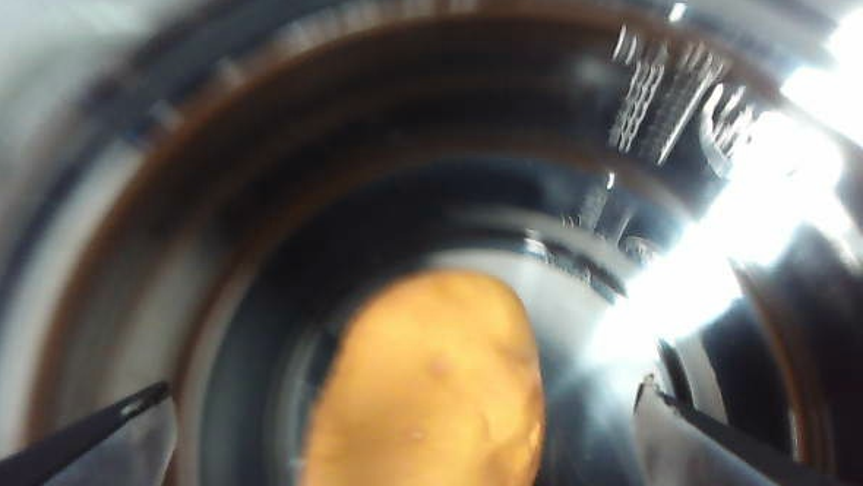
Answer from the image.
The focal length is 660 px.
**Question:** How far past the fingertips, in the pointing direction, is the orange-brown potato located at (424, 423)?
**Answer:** about 11 mm

